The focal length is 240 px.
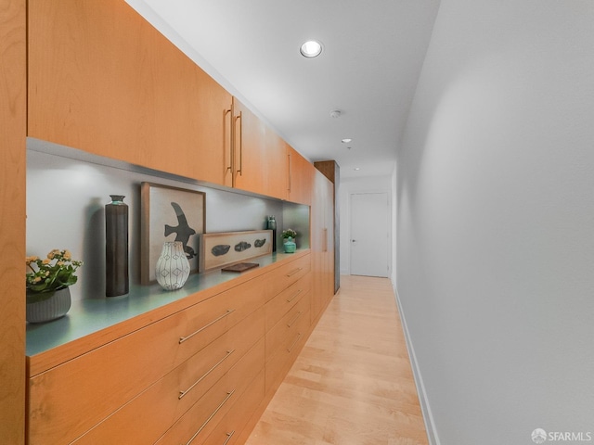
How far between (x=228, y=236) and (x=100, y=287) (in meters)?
0.87

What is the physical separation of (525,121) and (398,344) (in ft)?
8.87

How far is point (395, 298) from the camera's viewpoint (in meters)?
4.21

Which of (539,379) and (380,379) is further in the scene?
(380,379)

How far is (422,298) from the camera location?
1818 millimetres

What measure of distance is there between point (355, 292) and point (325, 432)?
10.6 feet

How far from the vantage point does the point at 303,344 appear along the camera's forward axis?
2.59 meters

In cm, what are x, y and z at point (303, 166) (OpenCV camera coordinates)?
(7, -64, 269)

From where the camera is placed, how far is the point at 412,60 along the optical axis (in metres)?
1.73

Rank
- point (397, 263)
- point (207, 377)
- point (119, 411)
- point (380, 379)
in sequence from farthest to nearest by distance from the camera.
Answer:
1. point (397, 263)
2. point (380, 379)
3. point (207, 377)
4. point (119, 411)

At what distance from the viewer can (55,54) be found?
651 mm

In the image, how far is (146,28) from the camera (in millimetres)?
920

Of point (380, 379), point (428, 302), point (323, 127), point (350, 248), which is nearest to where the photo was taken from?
point (428, 302)

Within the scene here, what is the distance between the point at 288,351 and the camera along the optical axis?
6.92ft

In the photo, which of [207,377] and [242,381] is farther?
[242,381]

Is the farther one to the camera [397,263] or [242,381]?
[397,263]

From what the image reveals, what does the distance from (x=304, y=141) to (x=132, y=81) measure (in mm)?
2761

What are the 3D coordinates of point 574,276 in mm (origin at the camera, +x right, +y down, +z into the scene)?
(505, 99, 428)

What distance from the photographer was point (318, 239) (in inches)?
130

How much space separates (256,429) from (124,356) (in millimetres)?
1241

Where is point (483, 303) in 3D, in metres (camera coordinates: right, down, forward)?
(0.62, 0.27, 0.78)

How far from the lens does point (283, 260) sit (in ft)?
6.73

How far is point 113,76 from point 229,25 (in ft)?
3.06
